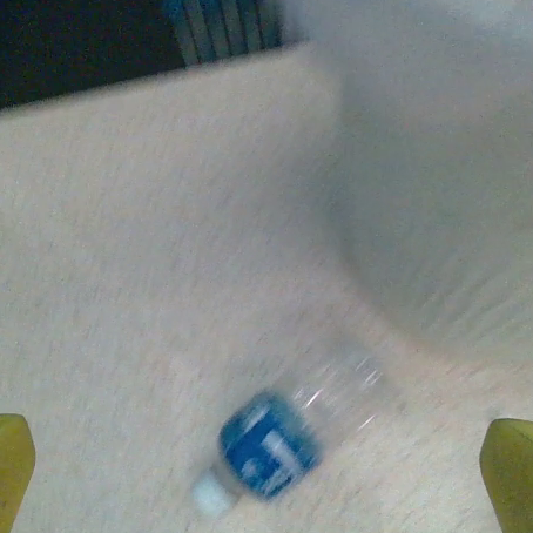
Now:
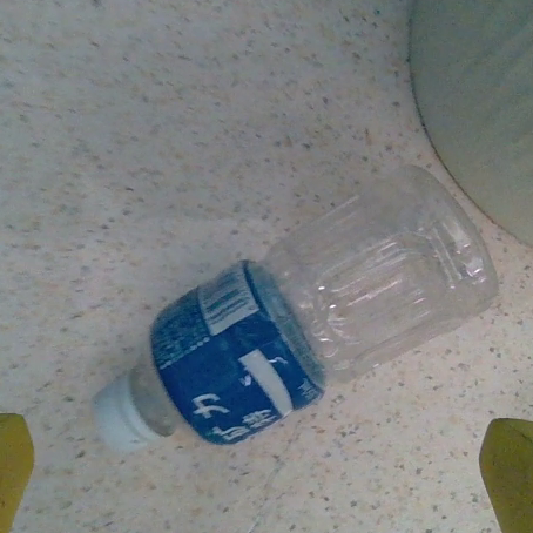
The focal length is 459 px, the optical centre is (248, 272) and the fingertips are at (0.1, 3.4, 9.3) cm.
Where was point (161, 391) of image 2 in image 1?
[229, 473]
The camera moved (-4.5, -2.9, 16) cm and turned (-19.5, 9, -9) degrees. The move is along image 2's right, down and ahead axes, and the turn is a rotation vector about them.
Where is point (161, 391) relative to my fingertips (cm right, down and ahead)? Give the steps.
Match in image 1: (229, 473)
Lens distortion: small
With the camera's turn undone = (229, 473) rotated by (19.5, -9, 9) degrees = (142, 298)
Parallax in y = 298 - 391 = -93 px
Pixels from centre = 298 - 272 = 26 px
Depth = (focal length · move down - pixels from centre · move ahead) / parallax = (459 · (-2.9) - 26 · 16) / (-93) = (-1331.1 - 416) / (-93) = -1747.1 / (-93) = 18.8 cm
Right of the camera = (x - centre x) · depth / focal length = (161 - 248) · 18.8 / 459 = -3.6 cm
Down from the camera = (y - centre y) · depth / focal length = (391 - 272) · 18.8 / 459 = 4.9 cm
Offset = (right, down, depth) - fingertips = (-3.6, 4.9, 18.8) - (0.1, 3.4, 9.3) = (-3.7, 1.5, 9.5) cm
Is that point where the fingertips would close? no
